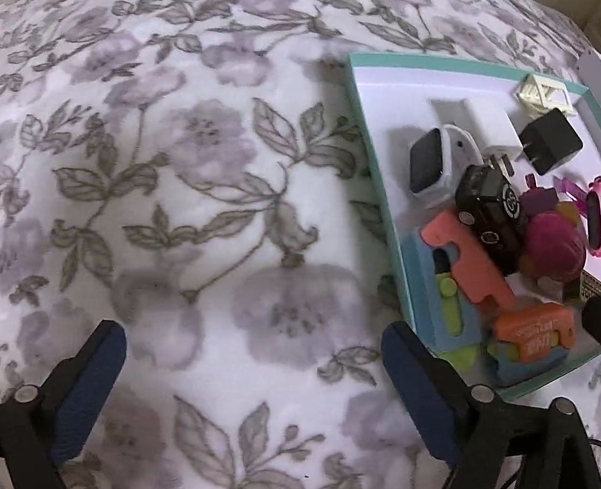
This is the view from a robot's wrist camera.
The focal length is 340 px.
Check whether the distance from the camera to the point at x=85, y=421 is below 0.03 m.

no

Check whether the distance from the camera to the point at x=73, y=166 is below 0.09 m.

no

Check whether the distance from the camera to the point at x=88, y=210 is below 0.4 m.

yes

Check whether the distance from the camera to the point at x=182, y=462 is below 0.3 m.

yes

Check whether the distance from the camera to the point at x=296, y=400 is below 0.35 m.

yes

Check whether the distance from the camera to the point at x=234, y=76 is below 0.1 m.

no

